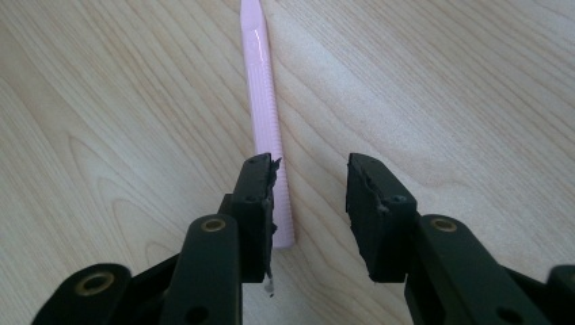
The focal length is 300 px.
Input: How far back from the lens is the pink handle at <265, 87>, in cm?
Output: 14 centimeters.
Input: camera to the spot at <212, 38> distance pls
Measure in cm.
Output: 15 centimeters.
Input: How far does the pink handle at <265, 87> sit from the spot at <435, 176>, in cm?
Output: 9 centimeters.
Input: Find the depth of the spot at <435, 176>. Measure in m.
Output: 0.13 meters.
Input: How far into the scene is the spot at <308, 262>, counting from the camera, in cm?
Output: 13 centimeters.
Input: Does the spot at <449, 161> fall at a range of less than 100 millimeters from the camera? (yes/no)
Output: No.
